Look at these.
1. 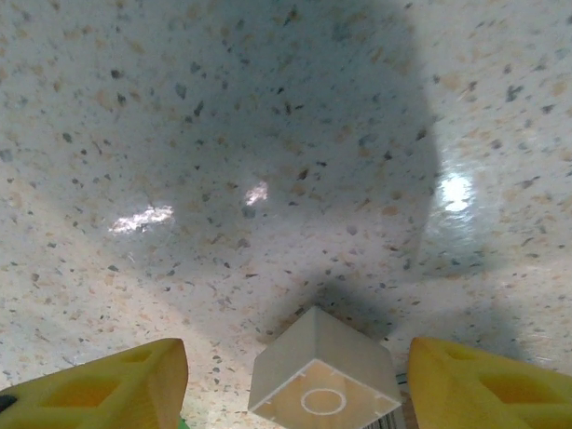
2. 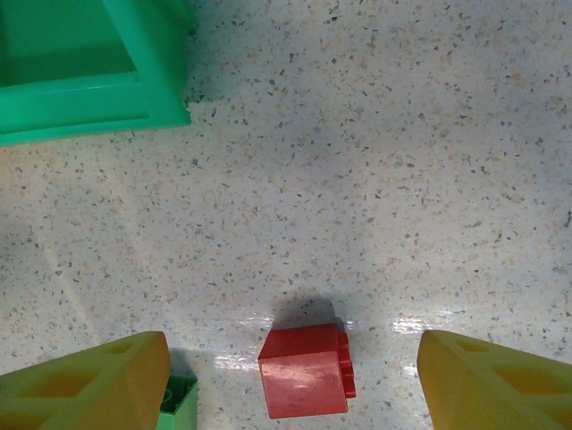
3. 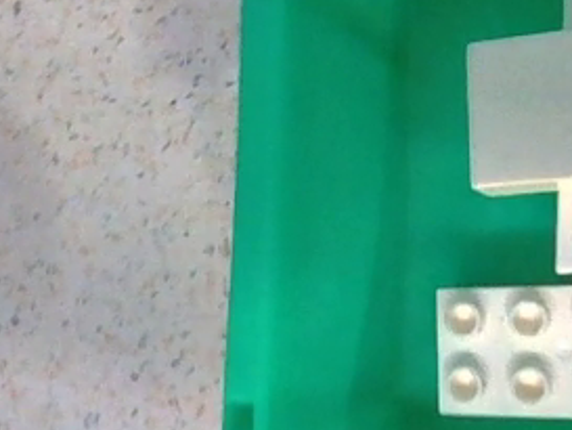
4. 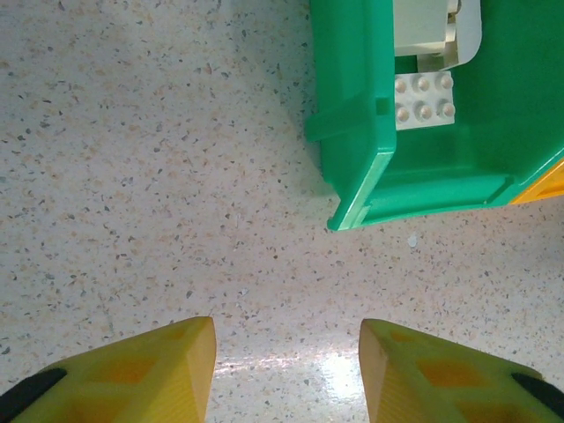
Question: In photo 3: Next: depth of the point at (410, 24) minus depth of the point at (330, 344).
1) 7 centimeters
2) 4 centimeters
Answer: 2

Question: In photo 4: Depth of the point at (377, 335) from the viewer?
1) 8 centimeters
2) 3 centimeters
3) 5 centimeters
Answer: 1

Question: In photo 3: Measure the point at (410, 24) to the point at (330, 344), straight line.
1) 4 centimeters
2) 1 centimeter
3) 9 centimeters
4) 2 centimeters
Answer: 3

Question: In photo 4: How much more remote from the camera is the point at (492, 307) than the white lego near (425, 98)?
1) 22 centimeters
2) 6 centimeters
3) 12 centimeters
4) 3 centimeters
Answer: 2

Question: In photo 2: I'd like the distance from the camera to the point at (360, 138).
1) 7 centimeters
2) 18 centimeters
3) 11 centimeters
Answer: 2

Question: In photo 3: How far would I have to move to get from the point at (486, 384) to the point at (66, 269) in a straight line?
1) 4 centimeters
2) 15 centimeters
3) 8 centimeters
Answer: 2

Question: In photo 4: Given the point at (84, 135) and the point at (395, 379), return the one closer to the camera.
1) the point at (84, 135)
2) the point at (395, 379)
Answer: 2

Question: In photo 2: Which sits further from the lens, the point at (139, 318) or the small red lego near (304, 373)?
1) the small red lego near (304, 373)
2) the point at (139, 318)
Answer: 2

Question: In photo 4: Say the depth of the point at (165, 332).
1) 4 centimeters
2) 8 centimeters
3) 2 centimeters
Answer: 2

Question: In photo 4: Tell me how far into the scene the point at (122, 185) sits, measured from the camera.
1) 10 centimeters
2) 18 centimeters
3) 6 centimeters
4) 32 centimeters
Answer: 2

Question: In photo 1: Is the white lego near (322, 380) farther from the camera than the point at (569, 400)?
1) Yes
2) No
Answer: 1

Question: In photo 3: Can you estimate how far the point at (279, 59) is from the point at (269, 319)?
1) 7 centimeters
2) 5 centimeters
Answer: 2

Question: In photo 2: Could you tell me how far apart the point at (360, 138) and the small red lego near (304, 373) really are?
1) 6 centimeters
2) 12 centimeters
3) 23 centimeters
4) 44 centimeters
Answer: 2

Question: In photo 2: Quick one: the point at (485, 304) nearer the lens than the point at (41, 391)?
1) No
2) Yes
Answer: 1

